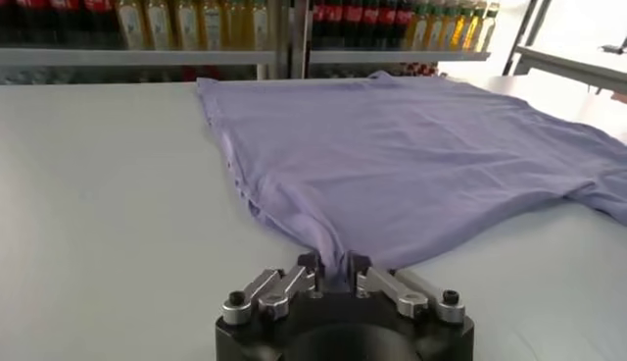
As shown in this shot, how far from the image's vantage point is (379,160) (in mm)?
331

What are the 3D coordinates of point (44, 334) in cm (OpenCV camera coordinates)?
(-14.1, 7.8, 16.8)

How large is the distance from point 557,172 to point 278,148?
303 millimetres

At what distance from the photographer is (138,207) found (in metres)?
0.26

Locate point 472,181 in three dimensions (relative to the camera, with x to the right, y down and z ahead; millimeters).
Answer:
(155, -4, 313)

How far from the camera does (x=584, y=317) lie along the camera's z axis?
215 mm

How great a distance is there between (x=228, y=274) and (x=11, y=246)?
0.14 m

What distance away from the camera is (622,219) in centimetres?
30.4

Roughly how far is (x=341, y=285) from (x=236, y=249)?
0.08 m

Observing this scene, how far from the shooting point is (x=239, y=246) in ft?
0.78

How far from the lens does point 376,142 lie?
36.6cm

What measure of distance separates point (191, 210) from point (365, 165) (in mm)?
167

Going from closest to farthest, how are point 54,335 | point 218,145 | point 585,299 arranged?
point 54,335 < point 585,299 < point 218,145

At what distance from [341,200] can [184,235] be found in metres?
0.13

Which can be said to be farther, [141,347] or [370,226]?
[370,226]

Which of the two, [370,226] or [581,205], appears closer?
[370,226]

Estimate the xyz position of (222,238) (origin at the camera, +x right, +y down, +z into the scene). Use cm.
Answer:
(-6.8, 3.9, 24.1)

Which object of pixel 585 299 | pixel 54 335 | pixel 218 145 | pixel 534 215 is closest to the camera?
pixel 54 335

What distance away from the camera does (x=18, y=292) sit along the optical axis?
185 millimetres

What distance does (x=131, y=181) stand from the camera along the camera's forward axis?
0.28 m

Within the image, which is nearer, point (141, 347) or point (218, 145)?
point (141, 347)

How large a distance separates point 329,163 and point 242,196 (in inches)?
3.54

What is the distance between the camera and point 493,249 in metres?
0.26
